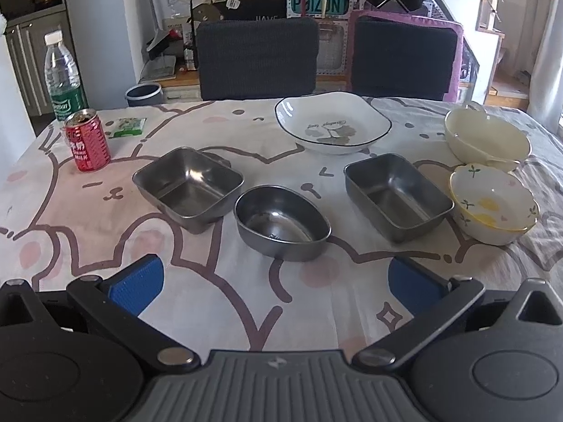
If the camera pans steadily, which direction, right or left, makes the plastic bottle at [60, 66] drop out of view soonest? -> Right.
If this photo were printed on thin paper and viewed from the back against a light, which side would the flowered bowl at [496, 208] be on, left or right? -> Left.
